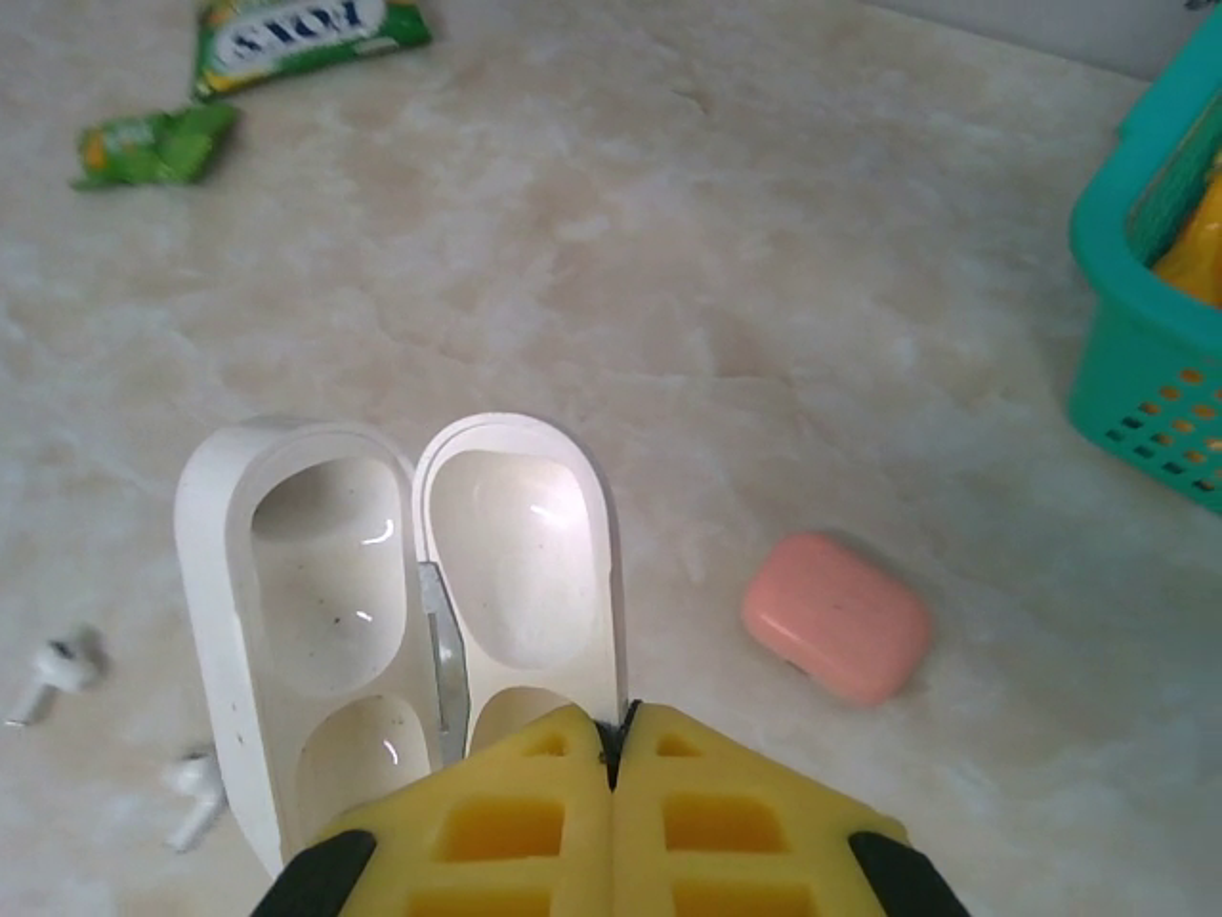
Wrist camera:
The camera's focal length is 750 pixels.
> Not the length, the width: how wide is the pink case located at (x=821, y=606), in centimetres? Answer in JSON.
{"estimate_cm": 5.8}
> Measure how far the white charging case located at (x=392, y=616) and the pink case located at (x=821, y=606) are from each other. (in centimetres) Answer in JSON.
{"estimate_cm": 19.5}
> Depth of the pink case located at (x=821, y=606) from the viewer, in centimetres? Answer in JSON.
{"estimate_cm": 25.1}
